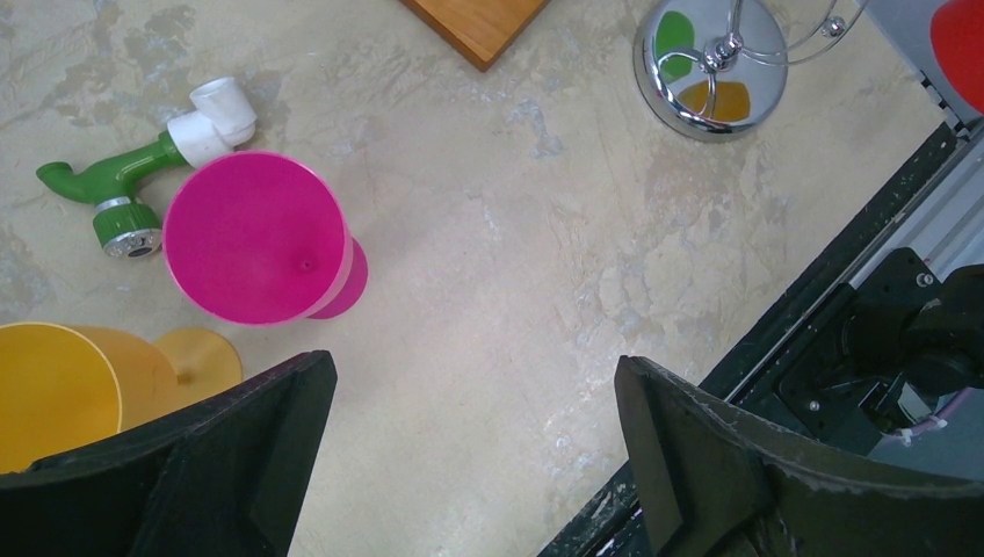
**In what sideways direction, relative to this photo, does the yellow cup have to be moved to line up with the gripper?**
Right.

**Looking across the image horizontally, which side of the gripper fingers is the green fitting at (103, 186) on?**
Left.

**To head to the yellow cup, should the green fitting move down or up in the image?**
Down.

